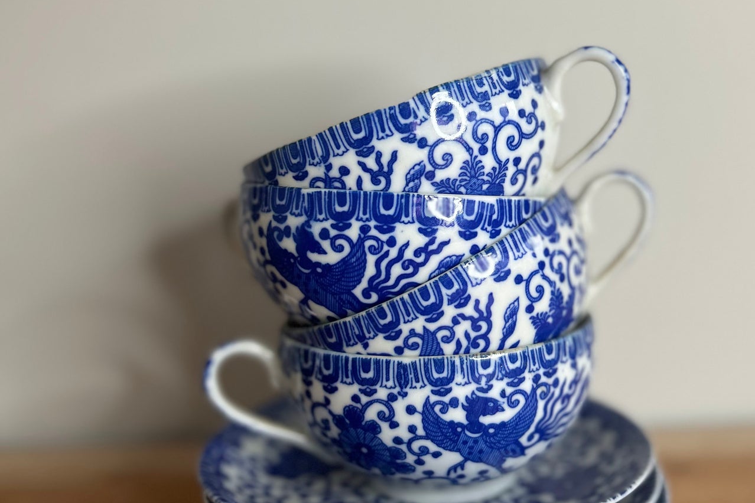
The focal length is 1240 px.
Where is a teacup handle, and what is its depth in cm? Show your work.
Location: (615, 113)
Endpoints: (559, 188), (594, 46)
Span in pixels = √((594 - 559)² + (188 - 46)²) = 146 px
Physical span ≈ 4.6 cm
Depth = focal length · physical span / span in pixels = 1240 · 4.6 / 146 = 39.1 cm
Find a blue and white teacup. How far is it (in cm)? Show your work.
Location: (419, 407)
Endpoints: (211, 400), (579, 407)
Span in pixels = √((579 - 211)² + (407 - 400)²) = 368 px
Physical span ≈ 11.5 cm
Depth = focal length · physical span / span in pixels = 1240 · 11.5 / 368 = 38.8 cm
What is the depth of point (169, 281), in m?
0.50
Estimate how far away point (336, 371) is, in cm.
38.8
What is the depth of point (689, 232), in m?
0.50
